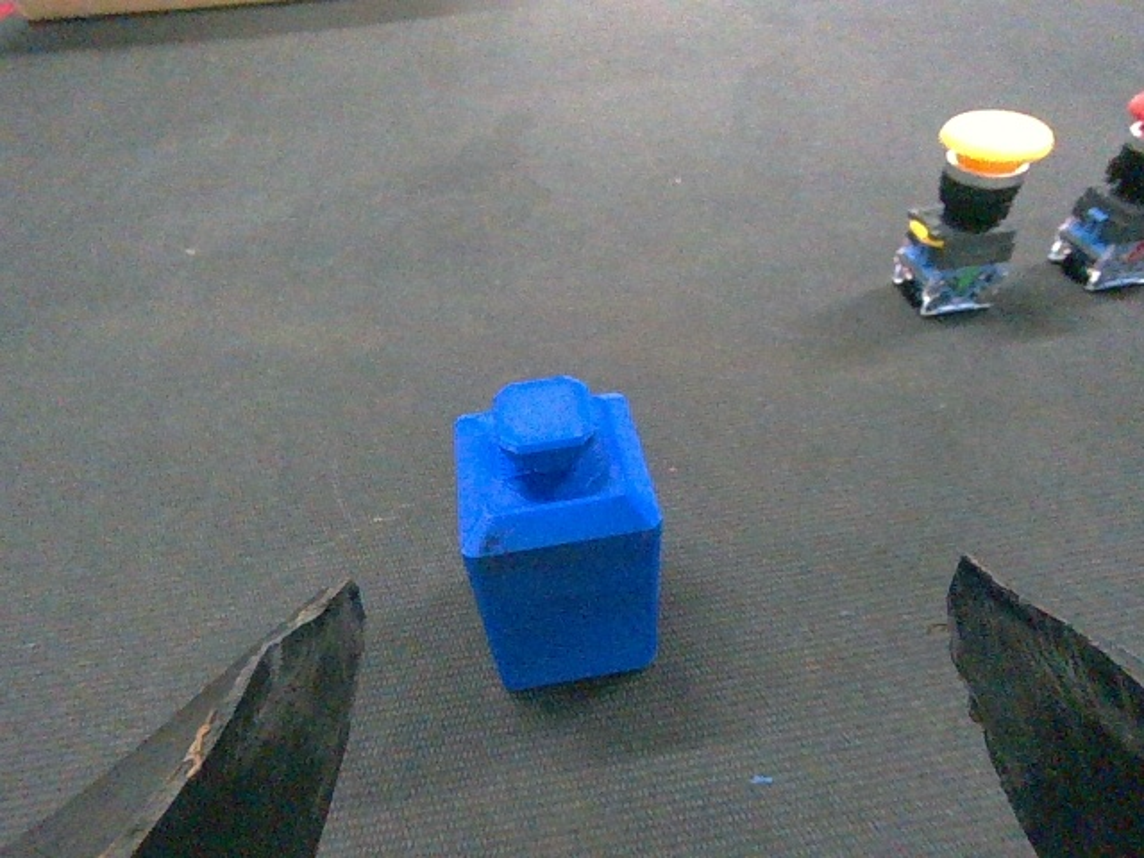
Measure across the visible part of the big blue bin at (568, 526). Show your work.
True size ≈ 4.5 cm
Edges: (460, 546), (659, 511)
Size in pixels = √((659 - 460)² + (546 - 511)²) = 202 px
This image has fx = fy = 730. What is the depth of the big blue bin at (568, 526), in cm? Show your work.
Depth = focal length × true size / size in pixels = 730 × 4.5 / 202 = 16.3 cm
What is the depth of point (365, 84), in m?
0.60
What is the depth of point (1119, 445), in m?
0.26
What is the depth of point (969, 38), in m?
0.60
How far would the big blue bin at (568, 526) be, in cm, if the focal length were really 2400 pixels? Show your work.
Depth = focal length × true size / size in pixels = 2400 × 4.5 / 202 = 53.5 cm
